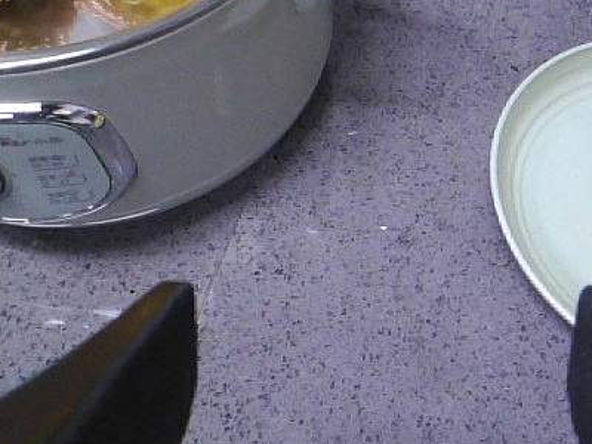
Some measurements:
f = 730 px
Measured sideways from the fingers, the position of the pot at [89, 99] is 10.7 centimetres to the left.
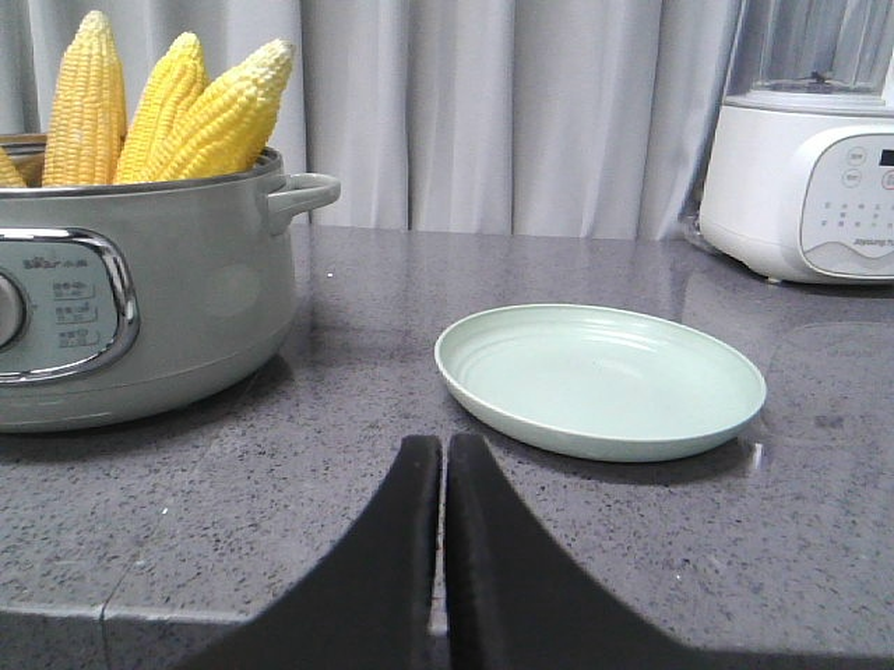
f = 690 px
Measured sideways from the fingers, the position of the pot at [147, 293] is 14.3 centimetres to the left.
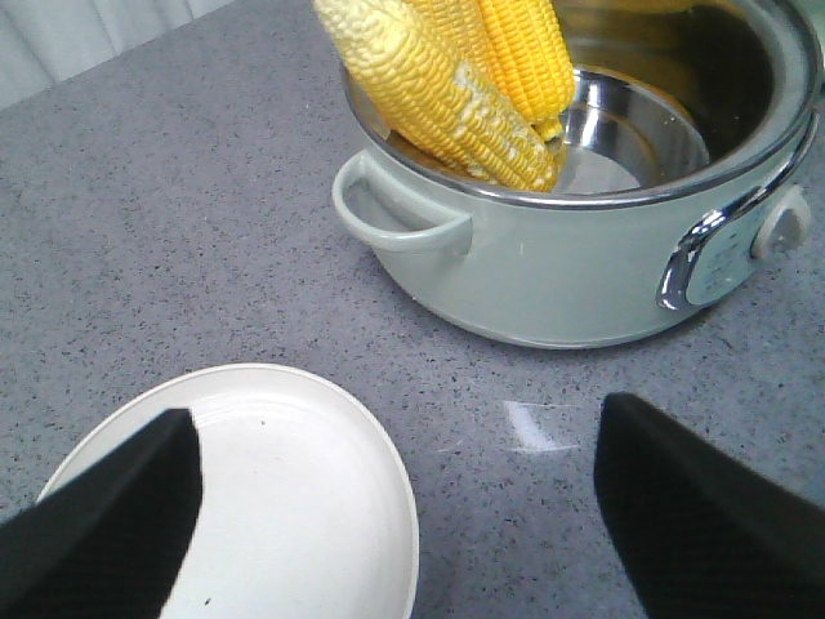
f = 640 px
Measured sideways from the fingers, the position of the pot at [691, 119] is 18.2 centimetres to the right.
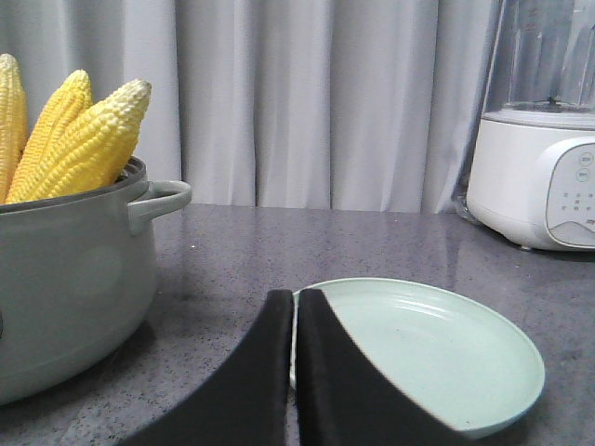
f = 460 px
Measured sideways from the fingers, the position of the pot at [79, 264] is 13.3 centimetres to the left.
